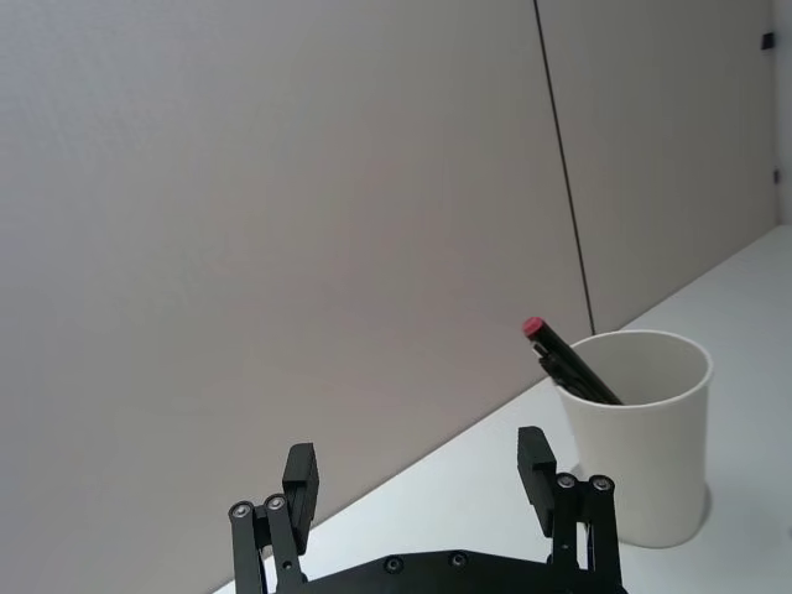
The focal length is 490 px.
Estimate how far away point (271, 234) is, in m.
0.35
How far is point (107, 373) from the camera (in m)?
0.31
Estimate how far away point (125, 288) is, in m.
0.31
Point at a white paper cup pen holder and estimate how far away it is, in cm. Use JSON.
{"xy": [644, 434], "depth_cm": 26.3}
